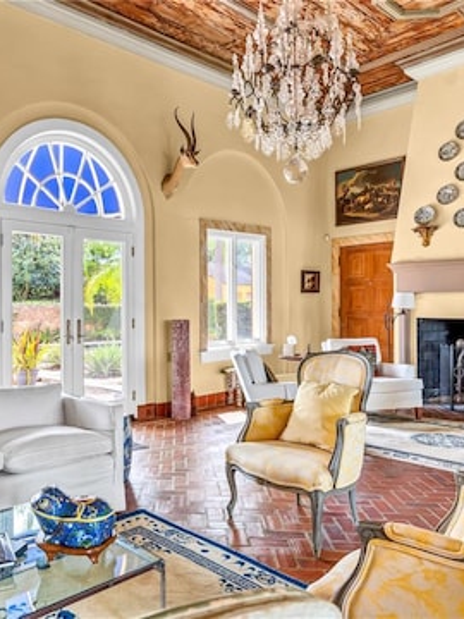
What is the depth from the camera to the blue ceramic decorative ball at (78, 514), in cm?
203.7
